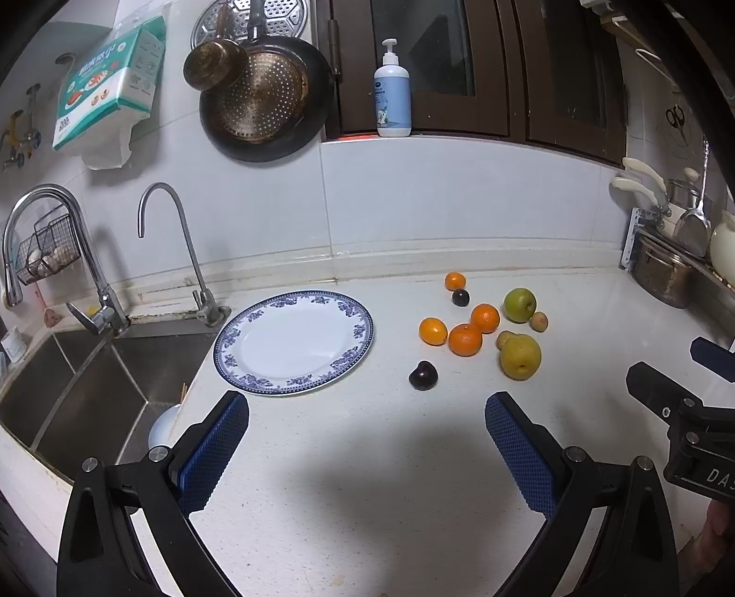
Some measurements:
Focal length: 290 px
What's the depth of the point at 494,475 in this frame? 191 mm
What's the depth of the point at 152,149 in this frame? 373 mm
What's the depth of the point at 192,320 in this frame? 467 mm
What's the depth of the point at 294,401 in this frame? 283 mm
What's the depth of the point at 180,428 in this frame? 243 mm
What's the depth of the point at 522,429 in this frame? 75 mm
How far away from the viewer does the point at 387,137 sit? 425 mm
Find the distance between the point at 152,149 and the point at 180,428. 488 mm
